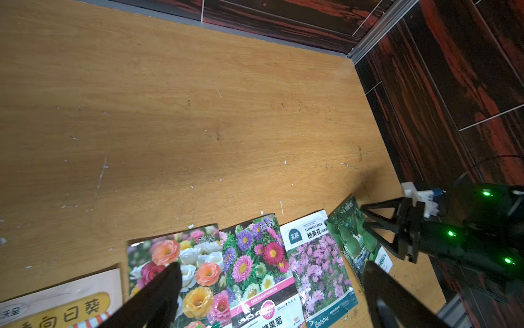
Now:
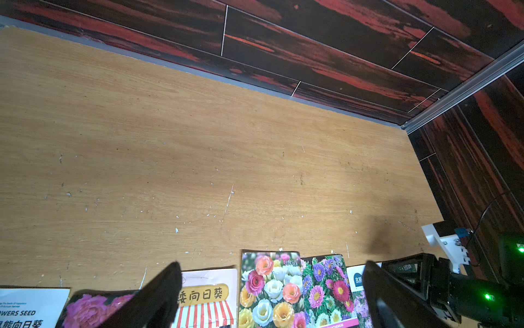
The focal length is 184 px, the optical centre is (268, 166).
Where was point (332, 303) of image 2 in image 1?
[263, 270]
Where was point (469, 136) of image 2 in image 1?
[413, 55]
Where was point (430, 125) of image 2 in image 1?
[376, 49]
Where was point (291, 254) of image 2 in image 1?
[206, 229]
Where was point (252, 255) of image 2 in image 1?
[145, 244]
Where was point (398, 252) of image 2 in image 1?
[340, 196]
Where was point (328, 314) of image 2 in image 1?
[258, 282]
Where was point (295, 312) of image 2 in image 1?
[215, 293]
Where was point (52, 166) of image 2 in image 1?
out of view
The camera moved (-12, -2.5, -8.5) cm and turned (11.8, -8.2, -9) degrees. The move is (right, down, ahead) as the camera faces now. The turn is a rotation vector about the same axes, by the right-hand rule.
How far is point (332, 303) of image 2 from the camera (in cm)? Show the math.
Same point in image 1: (263, 270)
Lens distortion: small, but non-square pixels can throw off triangulation
Depth ≈ 34.9 cm
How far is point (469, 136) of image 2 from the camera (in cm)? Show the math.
Same point in image 1: (413, 55)
Lens distortion: small, but non-square pixels can throw off triangulation
Depth ≈ 56.2 cm
